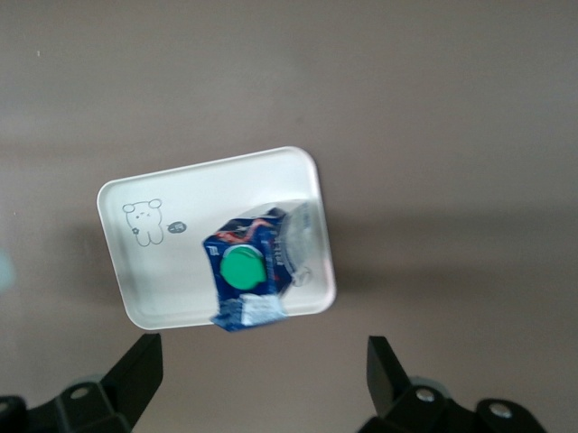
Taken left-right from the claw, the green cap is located 2.5 cm left.
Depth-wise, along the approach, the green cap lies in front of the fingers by 11.5 cm.
